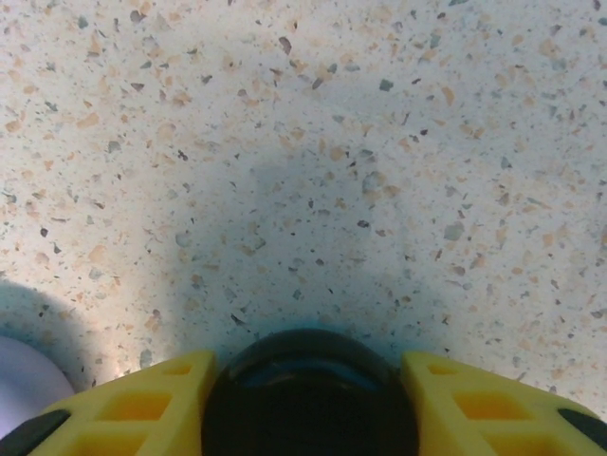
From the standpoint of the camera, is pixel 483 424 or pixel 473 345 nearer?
pixel 483 424

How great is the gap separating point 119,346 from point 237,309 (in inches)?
1.30

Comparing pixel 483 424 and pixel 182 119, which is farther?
pixel 182 119

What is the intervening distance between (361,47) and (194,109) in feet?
0.139

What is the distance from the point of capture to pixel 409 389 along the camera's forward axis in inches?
3.27

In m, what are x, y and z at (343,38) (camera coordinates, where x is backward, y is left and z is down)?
(-0.087, -0.009, -0.046)

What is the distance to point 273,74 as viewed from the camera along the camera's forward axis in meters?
0.088

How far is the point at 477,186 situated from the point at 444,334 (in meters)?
0.038

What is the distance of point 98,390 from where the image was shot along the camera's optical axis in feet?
0.228

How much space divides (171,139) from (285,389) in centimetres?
6.4

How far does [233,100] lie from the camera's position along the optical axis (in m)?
0.089

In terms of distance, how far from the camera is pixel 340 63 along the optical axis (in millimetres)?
88

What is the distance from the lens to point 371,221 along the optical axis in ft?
0.300

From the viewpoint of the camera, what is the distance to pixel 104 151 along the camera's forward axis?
9.1 centimetres

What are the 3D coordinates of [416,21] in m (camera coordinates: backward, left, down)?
(-0.086, -0.026, -0.049)

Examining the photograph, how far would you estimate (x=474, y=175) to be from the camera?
0.295ft
